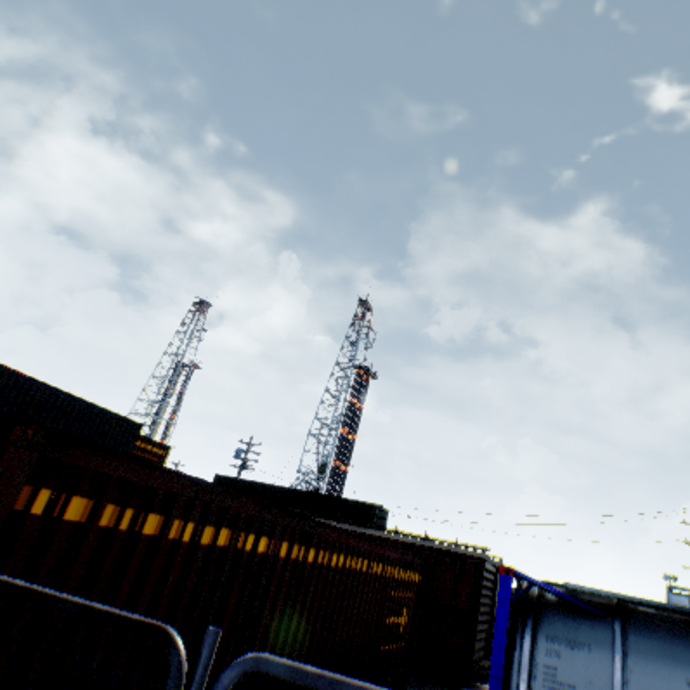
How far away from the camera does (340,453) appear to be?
73.0 m

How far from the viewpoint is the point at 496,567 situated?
2159 centimetres

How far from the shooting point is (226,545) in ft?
21.7

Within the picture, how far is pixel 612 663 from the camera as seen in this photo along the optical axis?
8454 mm

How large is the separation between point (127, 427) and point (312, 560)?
19324mm

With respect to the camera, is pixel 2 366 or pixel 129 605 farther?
pixel 2 366

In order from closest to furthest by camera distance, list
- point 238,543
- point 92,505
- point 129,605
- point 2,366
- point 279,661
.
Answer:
1. point 279,661
2. point 92,505
3. point 129,605
4. point 238,543
5. point 2,366

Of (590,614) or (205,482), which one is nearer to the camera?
(205,482)

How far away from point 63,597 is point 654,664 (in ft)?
28.1

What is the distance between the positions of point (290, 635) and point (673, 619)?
5.87m

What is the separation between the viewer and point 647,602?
908 cm

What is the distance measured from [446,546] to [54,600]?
18471 mm

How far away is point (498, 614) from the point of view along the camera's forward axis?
9.19m

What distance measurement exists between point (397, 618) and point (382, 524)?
26019 millimetres

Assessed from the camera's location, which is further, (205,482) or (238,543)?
(238,543)

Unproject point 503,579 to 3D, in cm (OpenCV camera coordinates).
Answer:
(266, 379, 934)

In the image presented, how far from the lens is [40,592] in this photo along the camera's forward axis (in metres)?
3.21

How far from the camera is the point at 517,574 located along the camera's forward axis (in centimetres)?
934

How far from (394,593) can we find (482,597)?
846cm

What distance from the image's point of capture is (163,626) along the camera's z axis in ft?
9.53

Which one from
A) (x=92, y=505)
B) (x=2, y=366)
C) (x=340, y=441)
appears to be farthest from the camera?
(x=340, y=441)

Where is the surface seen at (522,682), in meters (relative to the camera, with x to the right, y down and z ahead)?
(2.75, 5.01, 8.77)

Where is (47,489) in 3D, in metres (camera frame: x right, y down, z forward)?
(-2.07, 1.00, 4.47)
